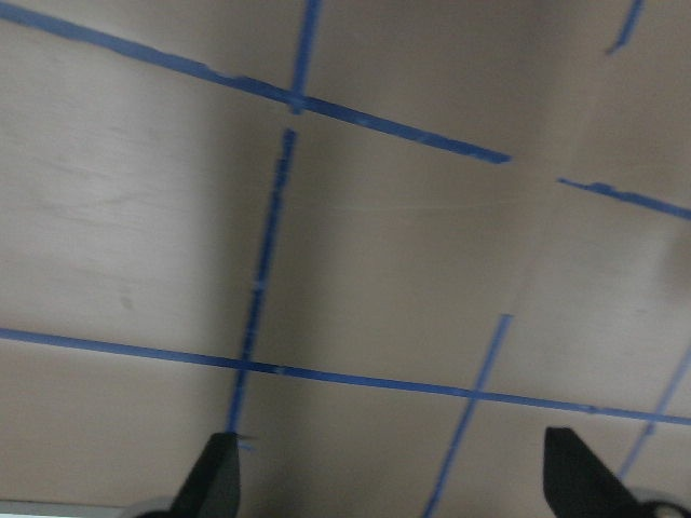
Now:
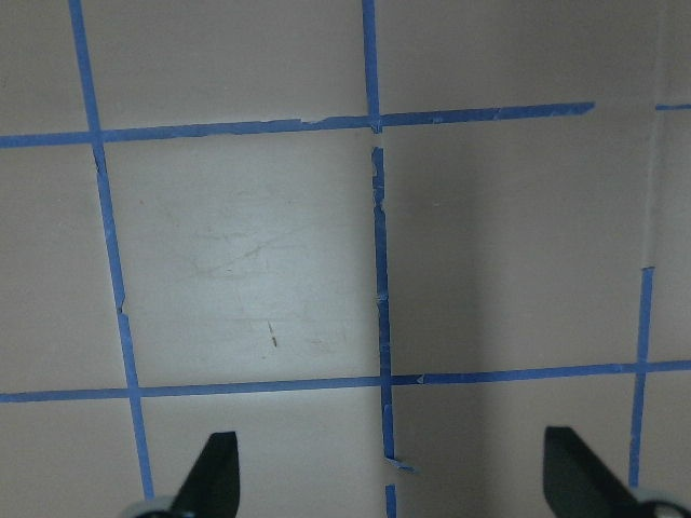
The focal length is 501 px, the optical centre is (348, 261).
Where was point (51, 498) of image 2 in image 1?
[23, 427]
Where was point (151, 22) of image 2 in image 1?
out of view
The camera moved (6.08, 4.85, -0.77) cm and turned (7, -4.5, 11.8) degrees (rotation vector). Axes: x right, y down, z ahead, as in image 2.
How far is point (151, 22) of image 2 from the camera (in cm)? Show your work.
In image 1: out of view, so can't triangulate
Depth: about 41.0 cm
